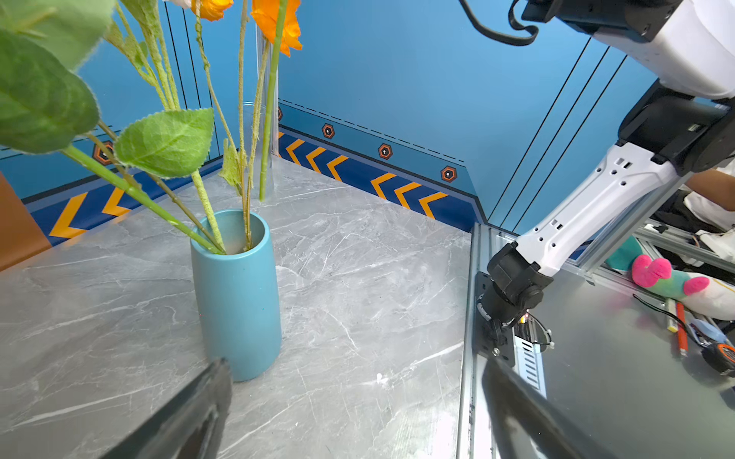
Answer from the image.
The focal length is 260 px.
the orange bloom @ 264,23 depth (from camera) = 214 mm
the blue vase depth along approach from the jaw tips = 138 mm
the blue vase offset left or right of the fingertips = left 116 mm
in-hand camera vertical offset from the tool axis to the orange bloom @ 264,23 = up 132 mm
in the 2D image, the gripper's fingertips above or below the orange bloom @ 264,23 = below
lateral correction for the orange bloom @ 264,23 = left 75 mm
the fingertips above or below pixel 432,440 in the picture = above
